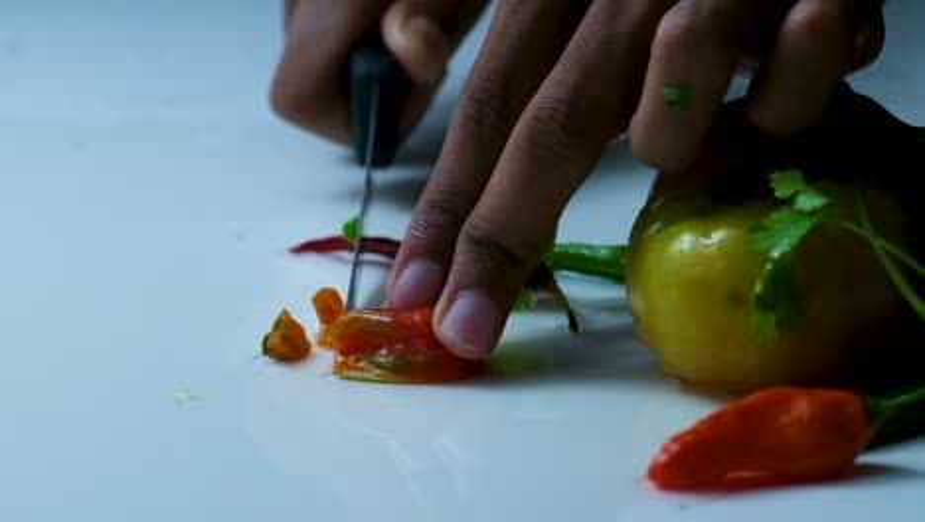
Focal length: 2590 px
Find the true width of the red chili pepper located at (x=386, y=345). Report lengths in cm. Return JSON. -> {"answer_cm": 1.7}
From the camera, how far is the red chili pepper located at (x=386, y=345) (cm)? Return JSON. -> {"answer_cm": 61.1}
